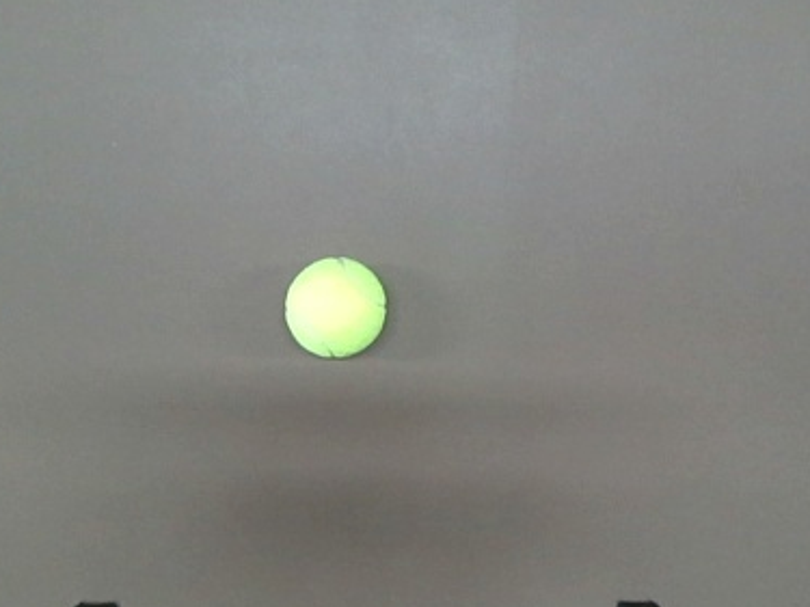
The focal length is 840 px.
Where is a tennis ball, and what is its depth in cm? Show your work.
Pixel: (338, 305)
Endpoints: (286, 307), (385, 307)
Span in pixels = 385 − 286 = 99 px
True span ≈ 6.4 cm
Depth = focal length × true span / span in pixels = 840 × 6.4 / 99 = 54.3 cm
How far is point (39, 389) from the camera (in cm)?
58.7
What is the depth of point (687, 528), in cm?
61.0
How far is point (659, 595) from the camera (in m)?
0.615
